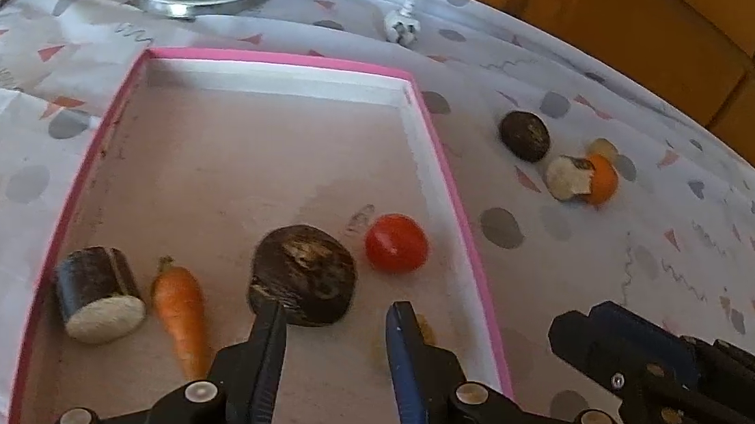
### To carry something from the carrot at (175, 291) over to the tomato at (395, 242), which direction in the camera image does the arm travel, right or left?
Right.

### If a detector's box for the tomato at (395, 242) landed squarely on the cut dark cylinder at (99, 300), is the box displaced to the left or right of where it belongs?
Left.

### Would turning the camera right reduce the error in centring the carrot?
No.

